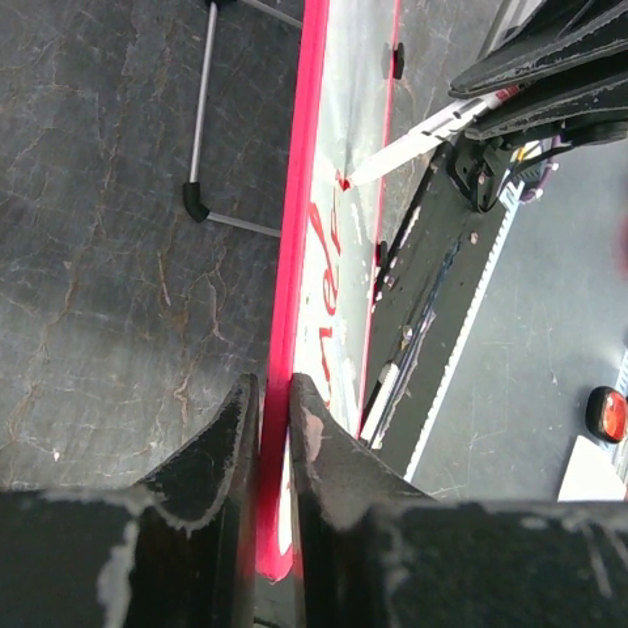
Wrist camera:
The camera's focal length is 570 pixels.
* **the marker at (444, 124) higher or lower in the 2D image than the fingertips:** higher
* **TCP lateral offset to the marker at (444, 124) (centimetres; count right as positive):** +6.1
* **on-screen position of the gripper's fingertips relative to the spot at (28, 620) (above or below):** above
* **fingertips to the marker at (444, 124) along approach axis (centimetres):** 10.0
